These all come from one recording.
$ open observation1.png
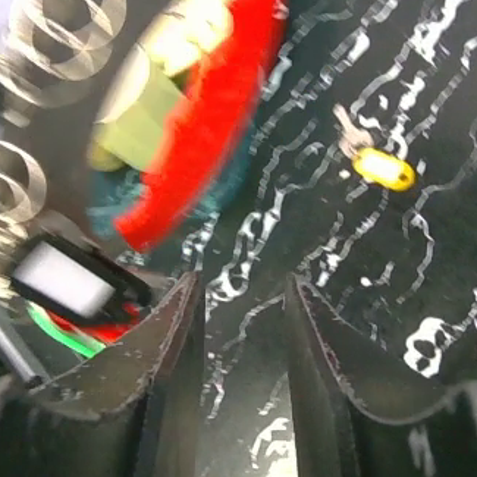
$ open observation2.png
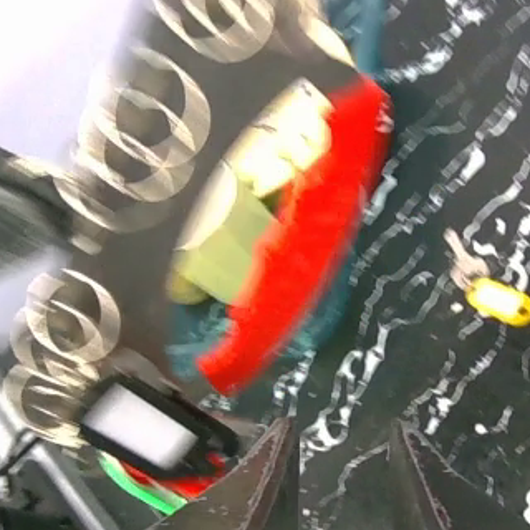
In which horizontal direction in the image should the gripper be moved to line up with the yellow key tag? Right
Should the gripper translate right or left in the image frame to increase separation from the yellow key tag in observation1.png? Left
